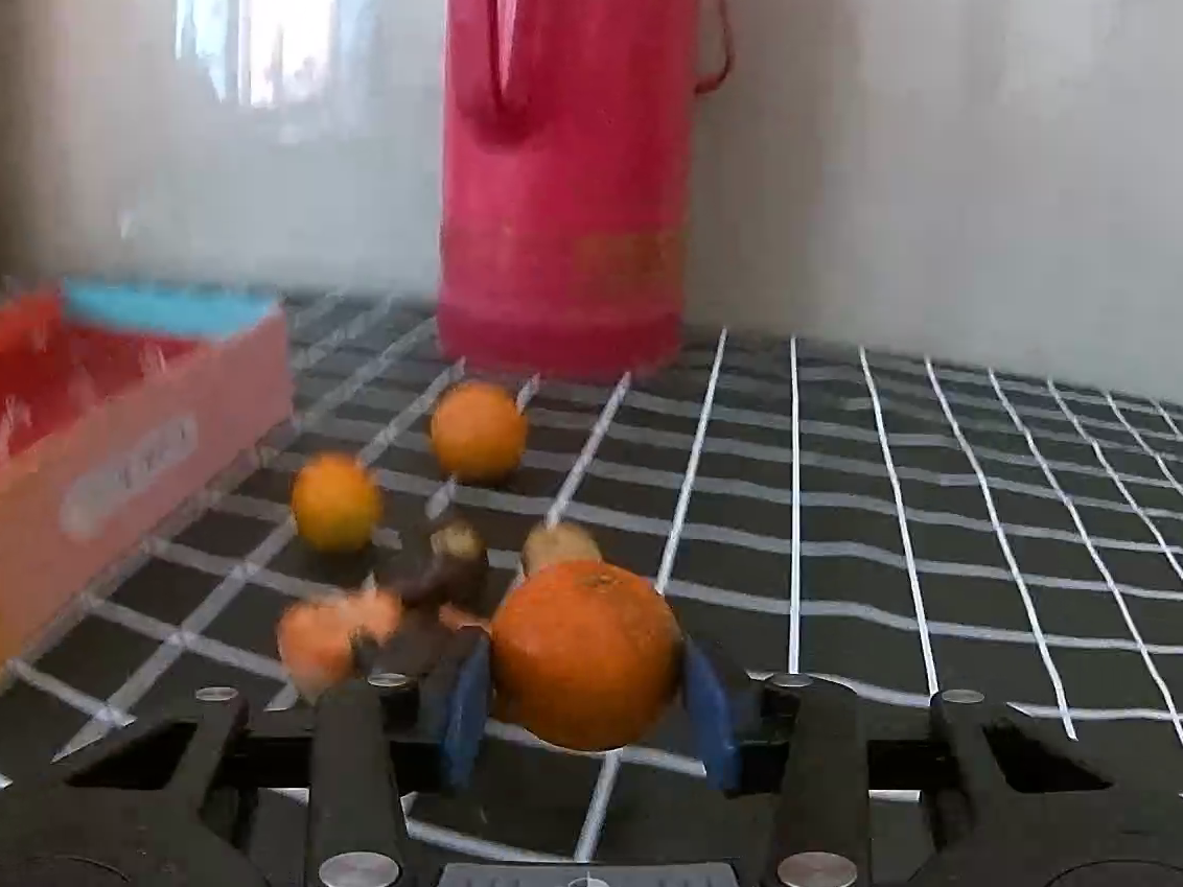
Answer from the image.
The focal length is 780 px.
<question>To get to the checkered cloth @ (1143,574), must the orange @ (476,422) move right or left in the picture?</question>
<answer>right</answer>
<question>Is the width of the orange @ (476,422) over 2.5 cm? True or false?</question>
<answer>true</answer>
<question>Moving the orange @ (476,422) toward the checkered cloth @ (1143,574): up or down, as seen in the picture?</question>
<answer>down</answer>
